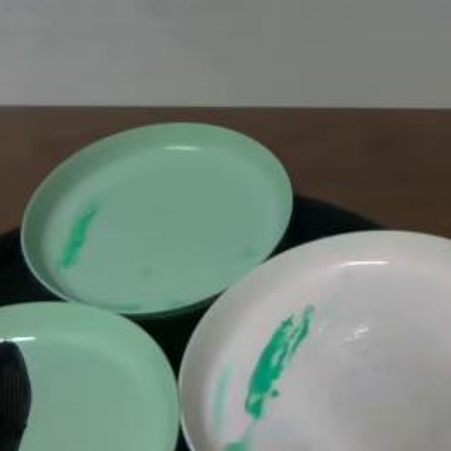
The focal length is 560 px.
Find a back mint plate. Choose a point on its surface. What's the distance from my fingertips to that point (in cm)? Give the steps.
Where the fingertips would meet: at (293, 392), depth ≈ 9.5 cm
Back mint plate: at (159, 216), depth ≈ 40.4 cm
Ahead = object depth − fingertip depth = 40.4 − 9.5 = 30.9 cm
Right of the fingertips ≈ -9.8 cm
Down from the fingertips ≈ -1.4 cm
Distance = √(ahead² + right² + down²) = √(30.9² + (-9.8)² + (-1.4)²) = 32.4 cm
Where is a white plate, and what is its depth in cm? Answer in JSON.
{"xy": [372, 365], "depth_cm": 29.0}
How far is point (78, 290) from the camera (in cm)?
35.2
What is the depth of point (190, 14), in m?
0.580
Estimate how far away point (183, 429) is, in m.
0.251
